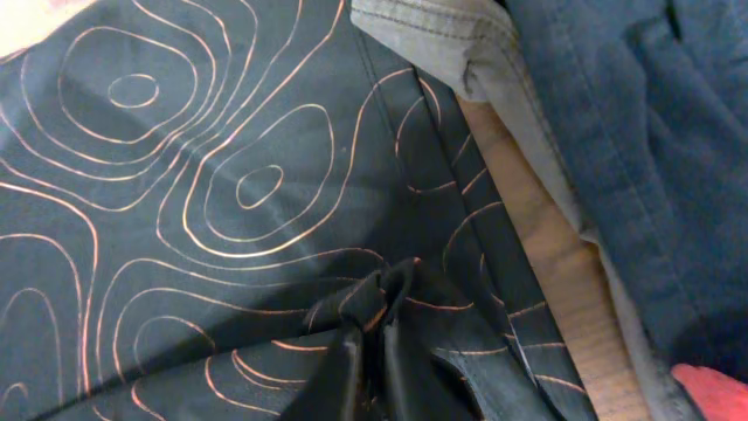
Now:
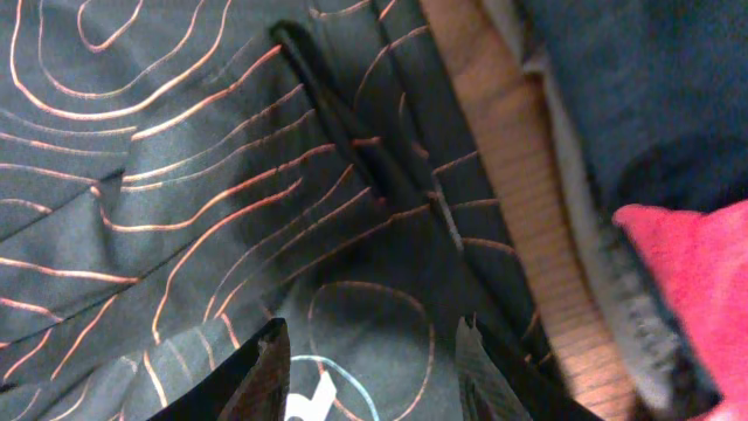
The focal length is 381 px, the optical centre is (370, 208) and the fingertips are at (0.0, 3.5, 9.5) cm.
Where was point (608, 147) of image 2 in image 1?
[660, 314]
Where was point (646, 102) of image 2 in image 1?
[688, 281]
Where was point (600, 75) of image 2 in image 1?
[646, 256]
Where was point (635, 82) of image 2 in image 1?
[677, 264]
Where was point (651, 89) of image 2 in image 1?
[691, 271]
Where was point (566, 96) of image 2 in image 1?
[619, 269]
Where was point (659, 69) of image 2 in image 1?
[696, 256]
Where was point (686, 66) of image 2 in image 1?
[718, 251]
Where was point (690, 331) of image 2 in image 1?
out of view
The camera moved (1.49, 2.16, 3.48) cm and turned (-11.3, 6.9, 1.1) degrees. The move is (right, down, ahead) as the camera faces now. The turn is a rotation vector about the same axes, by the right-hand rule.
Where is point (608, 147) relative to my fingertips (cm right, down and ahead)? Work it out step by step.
Same point in image 1: (660, 314)
Lens distortion: small
With the camera's turn undone = (660, 314) rotated by (11.3, -6.9, -1.1) degrees = (587, 227)
Parallax in y = 227 - 147 = 80 px
Pixels from centre = 227 - 208 = 19 px
Depth = (focal length * move down - pixels from centre * move ahead) / parallax = (381 * 2.16 - 19 * 3.48) / 80 = (822.96 - 66.12) / 80 = 756.84 / 80 = 9.5 cm
Right of the camera = (x - centre x) * depth / focal length = (608 - 370) * 9.5 / 381 = 5.9 cm
Down from the camera = (y - centre y) * depth / focal length = (147 - 208) * 9.5 / 381 = -1.5 cm
From the fingertips = (right, down, depth) - fingertips = (5.9, -1.5, 9.5) - (0.0, 3.5, 9.5) = (5.9, -5.0, 0.0) cm
Between the fingers? no
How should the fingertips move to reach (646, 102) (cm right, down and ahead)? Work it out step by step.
Same point in image 1: (688, 281)
Lens distortion: small
With the camera's turn undone = (688, 281) rotated by (11.3, -6.9, -1.1) degrees = (613, 197)
Parallax in y = 197 - 102 = 95 px
Pixels from centre = 197 - 208 = -11 px
Depth = (focal length * move down - pixels from centre * move ahead) / parallax = (381 * 2.16 - (-11) * 3.48) / 95 = (822.96 - (-38.28)) / 95 = 861.24 / 95 = 9.1 cm
Right of the camera ~ 6.7 cm
Down from the camera ~ -2.6 cm
From the fingertips = (right, down, depth) - fingertips = (6.7, -2.6, 9.1) - (0.0, 3.5, 9.5) = (6.7, -6.1, -0.4) cm
Between the fingers? no
